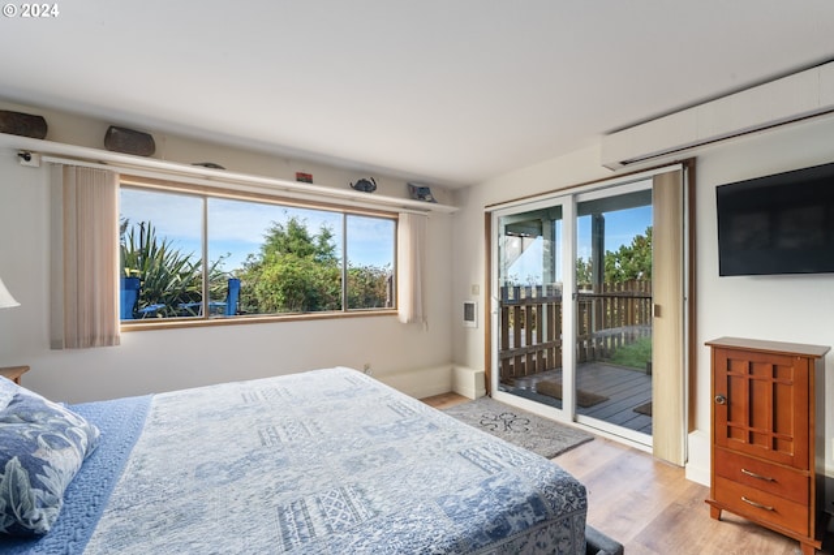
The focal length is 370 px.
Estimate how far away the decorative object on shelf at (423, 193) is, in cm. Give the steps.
Opposite edges: (408, 183), (435, 202)
Physical size ≈ 37.4 cm
Size in the image = √((435 − 408)² + (202 − 183)²) = 33 px
Distance = focal length × physical size ÷ size in the image = 370 × 37.4 ÷ 33 = 419.3 cm
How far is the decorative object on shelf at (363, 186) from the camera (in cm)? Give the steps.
Opposite edges: (350, 187), (376, 183)
Physical size ≈ 26.8 cm
Size in the image = √((376 − 350)² + (187 − 183)²) = 26 px
Distance = focal length × physical size ÷ size in the image = 370 × 26.8 ÷ 26 = 381.4 cm
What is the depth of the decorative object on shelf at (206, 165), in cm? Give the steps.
Opposite edges: (191, 163), (225, 167)
Physical size ≈ 26.9 cm
Size in the image = √((225 − 191)² + (167 − 163)²) = 34 px
Distance = focal length × physical size ÷ size in the image = 370 × 26.9 ÷ 34 = 292.7 cm
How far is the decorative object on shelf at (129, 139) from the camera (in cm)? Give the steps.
Opposite edges: (104, 136), (155, 146)
Physical size ≈ 37.0 cm
Size in the image = √((155 − 104)² + (146 − 136)²) = 52 px
Distance = focal length × physical size ÷ size in the image = 370 × 37.0 ÷ 52 = 263.3 cm
